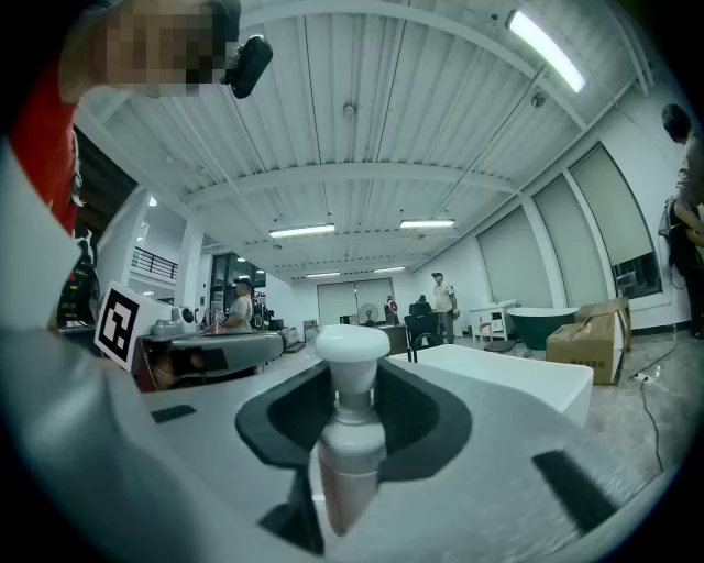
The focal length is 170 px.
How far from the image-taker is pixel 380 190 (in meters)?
2.538

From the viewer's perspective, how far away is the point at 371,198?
2.722m

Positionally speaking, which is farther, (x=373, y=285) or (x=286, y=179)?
(x=373, y=285)

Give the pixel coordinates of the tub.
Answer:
[505, 378]

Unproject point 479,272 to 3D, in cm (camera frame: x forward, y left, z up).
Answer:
(371.2, -325.6, 13.3)

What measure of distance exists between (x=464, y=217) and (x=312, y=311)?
6096 mm

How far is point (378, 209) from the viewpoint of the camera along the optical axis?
307.0 centimetres

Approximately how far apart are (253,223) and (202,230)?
119.8 centimetres

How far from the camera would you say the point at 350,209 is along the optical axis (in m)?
2.974

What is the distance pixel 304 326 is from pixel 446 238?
6132 mm

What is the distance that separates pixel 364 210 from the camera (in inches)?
120.50

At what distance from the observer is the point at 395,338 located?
109.27 inches

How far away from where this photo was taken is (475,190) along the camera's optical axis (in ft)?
8.198

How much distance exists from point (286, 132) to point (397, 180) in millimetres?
1705

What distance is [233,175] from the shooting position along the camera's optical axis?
1.759m

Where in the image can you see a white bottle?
(350, 440)

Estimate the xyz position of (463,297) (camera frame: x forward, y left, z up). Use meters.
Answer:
(4.351, -3.241, -0.595)

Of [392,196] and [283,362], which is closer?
[392,196]

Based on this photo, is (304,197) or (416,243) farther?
(416,243)
